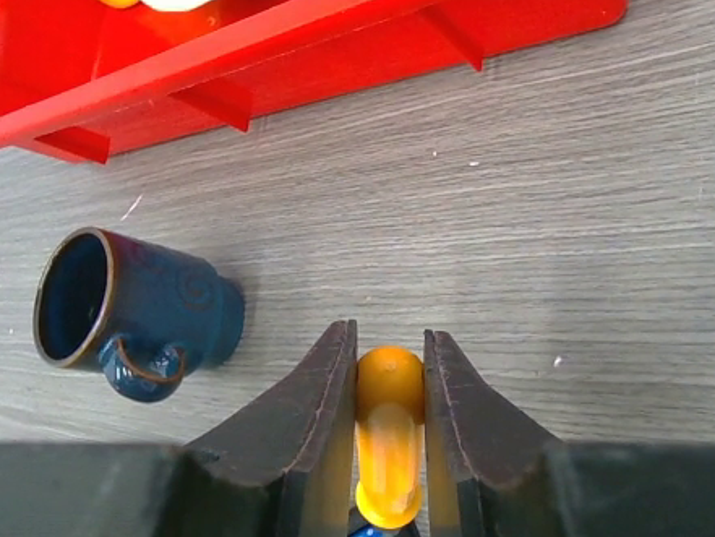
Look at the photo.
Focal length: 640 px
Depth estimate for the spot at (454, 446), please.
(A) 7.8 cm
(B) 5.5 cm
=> A
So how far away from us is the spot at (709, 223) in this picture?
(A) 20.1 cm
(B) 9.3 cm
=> A
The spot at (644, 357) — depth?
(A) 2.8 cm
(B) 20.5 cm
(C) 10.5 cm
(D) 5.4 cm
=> B
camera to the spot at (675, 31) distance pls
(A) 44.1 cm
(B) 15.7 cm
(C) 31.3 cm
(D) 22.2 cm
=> D
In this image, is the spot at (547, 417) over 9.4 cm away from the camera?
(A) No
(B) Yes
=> B
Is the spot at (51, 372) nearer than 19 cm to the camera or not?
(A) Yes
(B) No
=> B
